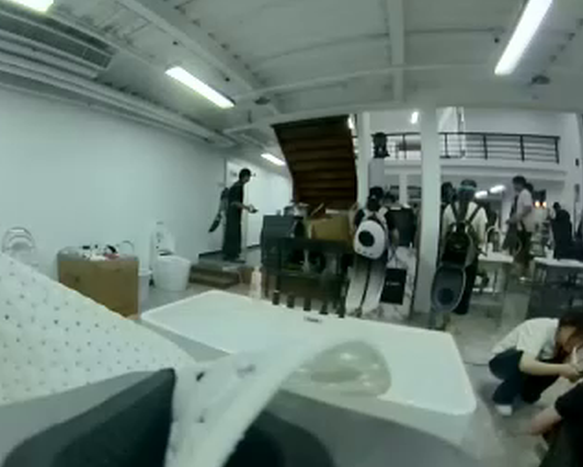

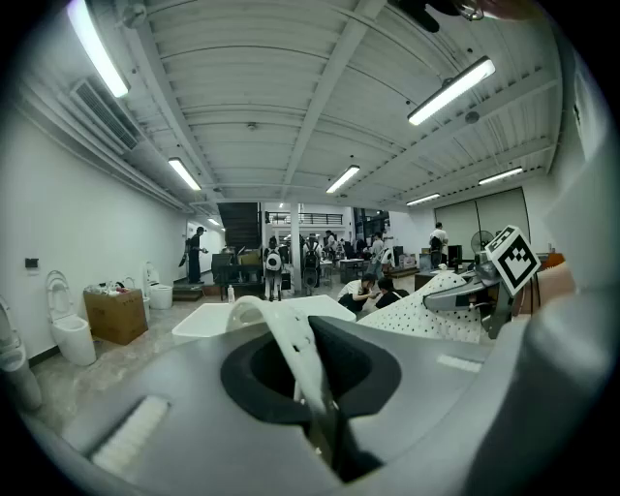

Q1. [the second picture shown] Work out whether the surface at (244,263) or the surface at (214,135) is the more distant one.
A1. surface at (244,263)

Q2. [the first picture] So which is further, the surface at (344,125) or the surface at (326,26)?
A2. surface at (344,125)

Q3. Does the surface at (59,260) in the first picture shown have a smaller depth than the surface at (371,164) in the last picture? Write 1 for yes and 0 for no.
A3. 1

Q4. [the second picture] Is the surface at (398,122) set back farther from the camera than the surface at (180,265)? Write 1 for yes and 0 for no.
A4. 0

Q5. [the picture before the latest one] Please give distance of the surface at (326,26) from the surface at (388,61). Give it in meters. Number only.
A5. 1.09

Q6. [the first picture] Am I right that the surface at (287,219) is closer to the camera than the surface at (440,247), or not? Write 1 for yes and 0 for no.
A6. 0

